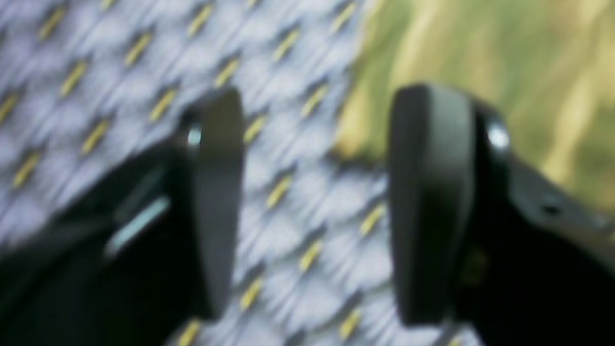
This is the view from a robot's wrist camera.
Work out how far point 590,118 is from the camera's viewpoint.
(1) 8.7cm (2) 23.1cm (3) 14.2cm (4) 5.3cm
2
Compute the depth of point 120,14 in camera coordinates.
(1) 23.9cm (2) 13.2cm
1
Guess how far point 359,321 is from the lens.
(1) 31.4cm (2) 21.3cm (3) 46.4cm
2
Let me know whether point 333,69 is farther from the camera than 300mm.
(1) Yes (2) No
2
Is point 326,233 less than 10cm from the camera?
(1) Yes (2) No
2
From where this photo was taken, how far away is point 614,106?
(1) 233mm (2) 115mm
1
